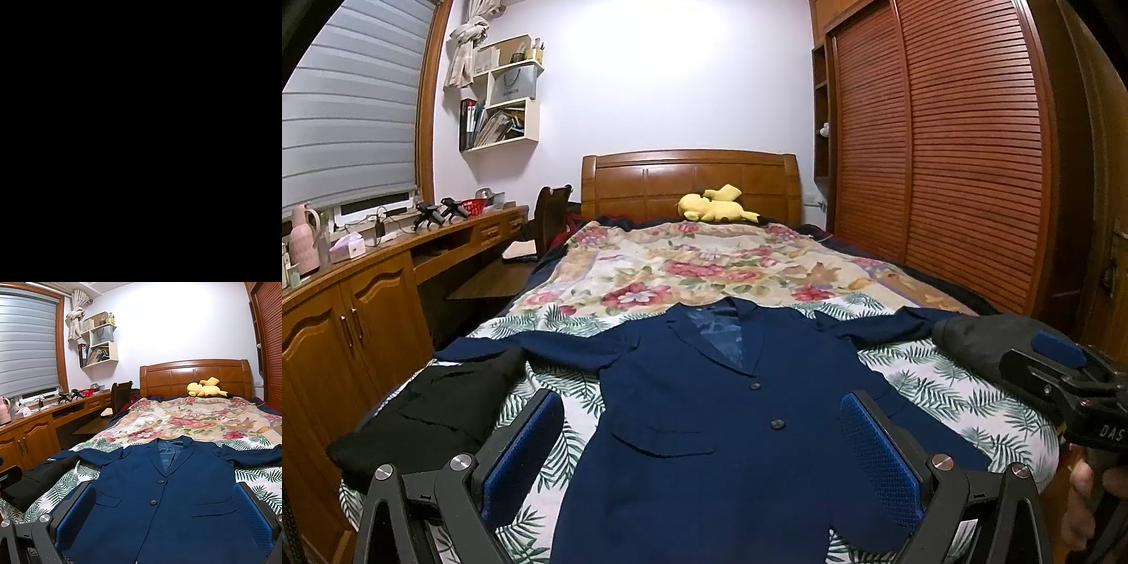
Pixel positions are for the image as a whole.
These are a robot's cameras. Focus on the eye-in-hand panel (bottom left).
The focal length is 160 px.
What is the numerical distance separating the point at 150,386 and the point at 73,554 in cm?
197.7

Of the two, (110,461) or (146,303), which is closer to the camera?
(110,461)

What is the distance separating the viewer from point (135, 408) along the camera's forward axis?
1.703 m

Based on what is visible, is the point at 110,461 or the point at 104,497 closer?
the point at 104,497

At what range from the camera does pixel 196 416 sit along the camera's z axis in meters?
1.231

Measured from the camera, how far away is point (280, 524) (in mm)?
47

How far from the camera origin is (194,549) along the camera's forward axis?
0.220 meters

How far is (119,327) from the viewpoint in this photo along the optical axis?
203.7 cm

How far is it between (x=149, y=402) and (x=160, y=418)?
553 millimetres

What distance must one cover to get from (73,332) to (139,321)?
882 millimetres

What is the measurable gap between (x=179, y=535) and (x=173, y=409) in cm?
135.7

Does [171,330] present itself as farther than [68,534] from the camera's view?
Yes

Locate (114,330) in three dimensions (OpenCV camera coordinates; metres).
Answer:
(-0.415, -1.318, 2.069)

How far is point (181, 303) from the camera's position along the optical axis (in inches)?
67.69

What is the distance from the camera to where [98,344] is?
6.479ft

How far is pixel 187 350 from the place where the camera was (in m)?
1.886

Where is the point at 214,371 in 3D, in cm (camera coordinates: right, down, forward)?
(85.7, -63.8, 177.0)
